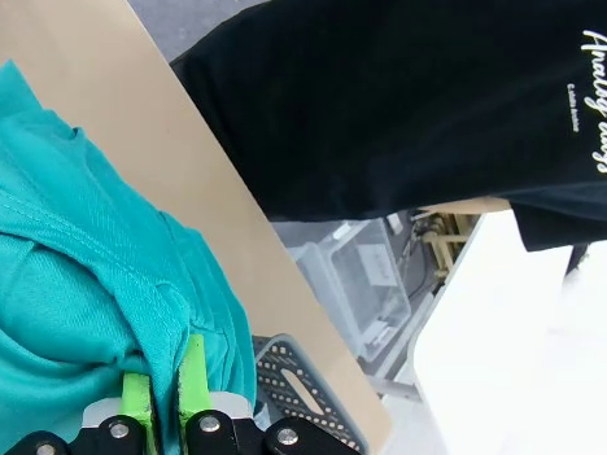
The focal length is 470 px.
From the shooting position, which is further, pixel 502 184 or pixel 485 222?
pixel 485 222

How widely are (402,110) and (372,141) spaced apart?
0.052 meters

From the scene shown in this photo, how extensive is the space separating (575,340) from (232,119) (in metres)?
1.990

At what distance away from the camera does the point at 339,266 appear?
1.861 m

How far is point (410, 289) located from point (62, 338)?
2.329 m

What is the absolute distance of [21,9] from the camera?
368mm

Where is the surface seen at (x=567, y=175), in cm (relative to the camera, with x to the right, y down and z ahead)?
(25.0, -5.1, 39.7)

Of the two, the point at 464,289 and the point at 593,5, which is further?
the point at 464,289

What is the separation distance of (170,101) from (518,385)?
1191mm

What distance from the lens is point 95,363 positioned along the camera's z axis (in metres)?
0.118

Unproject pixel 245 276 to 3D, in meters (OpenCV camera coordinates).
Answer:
(-0.067, 0.057, 0.544)

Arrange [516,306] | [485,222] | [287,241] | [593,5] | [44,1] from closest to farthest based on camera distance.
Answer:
[593,5] → [44,1] → [485,222] → [516,306] → [287,241]

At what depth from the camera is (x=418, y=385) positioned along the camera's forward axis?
0.818 meters

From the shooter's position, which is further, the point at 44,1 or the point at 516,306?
the point at 516,306

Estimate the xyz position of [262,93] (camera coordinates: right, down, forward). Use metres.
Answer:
(-0.047, -0.160, 0.547)

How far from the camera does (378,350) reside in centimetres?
201.4

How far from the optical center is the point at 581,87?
0.349 metres

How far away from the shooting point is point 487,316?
3.359 feet

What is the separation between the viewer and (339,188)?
1.820 ft

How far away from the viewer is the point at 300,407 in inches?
20.39

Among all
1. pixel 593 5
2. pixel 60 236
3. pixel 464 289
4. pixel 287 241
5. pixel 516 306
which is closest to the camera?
pixel 60 236

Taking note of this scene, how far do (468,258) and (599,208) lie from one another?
538 mm

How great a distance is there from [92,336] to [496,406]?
1192 mm
